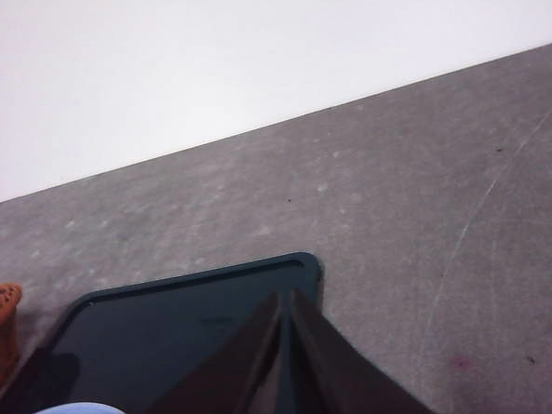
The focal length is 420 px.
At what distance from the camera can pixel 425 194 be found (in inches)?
15.89

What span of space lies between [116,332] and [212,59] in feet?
1.557

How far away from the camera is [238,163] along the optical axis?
641 millimetres

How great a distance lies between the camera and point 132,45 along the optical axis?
696 mm

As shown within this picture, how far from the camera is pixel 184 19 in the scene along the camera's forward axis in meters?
0.663

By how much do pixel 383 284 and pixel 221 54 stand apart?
50.5 centimetres

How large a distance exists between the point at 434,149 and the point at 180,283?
0.310 m

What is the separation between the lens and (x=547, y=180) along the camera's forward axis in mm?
359

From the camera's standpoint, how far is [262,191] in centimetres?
53.1

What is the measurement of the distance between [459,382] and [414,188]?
218 mm

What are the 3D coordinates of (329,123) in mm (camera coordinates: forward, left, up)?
(654, -84, 131)

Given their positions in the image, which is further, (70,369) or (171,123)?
(171,123)

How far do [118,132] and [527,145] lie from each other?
2.171 ft

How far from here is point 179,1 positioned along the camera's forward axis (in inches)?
25.59

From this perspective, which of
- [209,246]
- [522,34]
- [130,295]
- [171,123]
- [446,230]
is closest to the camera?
[446,230]

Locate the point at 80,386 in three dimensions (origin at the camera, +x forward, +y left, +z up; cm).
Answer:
(33.6, 15.3, -14.1)

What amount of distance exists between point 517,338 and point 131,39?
0.680 metres

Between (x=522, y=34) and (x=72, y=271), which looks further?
(x=522, y=34)

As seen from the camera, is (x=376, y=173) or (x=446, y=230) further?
(x=376, y=173)

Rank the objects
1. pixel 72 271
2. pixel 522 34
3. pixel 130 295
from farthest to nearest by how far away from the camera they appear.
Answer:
pixel 522 34 → pixel 72 271 → pixel 130 295

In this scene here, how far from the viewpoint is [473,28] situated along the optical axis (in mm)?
617

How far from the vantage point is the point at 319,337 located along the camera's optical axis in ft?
0.304

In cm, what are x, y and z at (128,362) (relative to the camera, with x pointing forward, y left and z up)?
(34.1, 11.7, -12.4)
